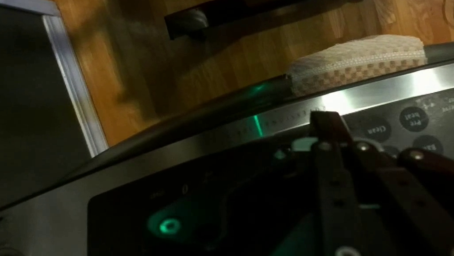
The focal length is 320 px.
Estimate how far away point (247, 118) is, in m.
0.247
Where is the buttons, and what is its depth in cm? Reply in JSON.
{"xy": [414, 118], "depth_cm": 22.1}
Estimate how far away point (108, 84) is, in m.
1.127
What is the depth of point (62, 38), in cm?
108.8
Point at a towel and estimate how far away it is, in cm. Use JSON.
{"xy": [359, 61], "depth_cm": 36.9}
